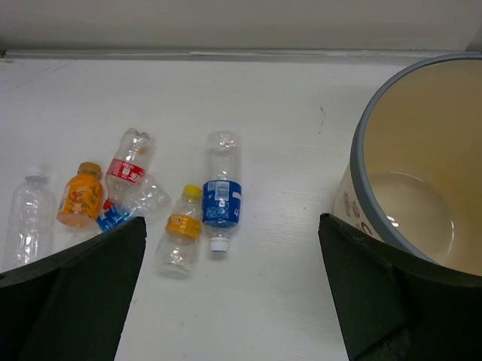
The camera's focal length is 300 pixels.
Q1. Jaw opening for the bottle at (221, 191)?
A1. 6.4cm.

Q2. Estimate the distance that separates the bottle at (221, 191) and the cap at (220, 244).
A2. 8.4cm.

Q3. Estimate depth: the bottle at (221, 191).
A3. 48.4cm.

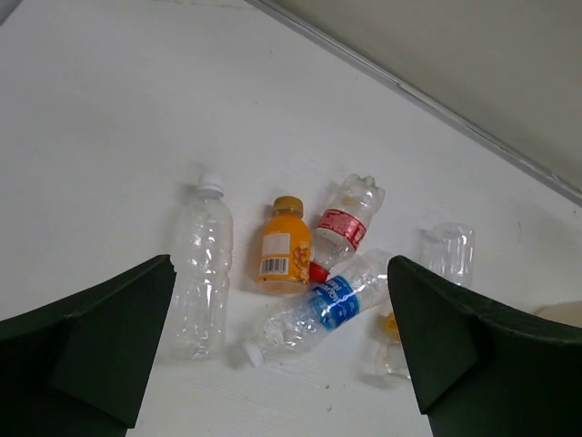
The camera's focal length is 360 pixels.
Q4. Jaw opening for the orange bottle at (284, 272)?
A4. 5.7cm.

Q5. Estimate depth: the orange bottle at (284, 272).
A5. 40.0cm.

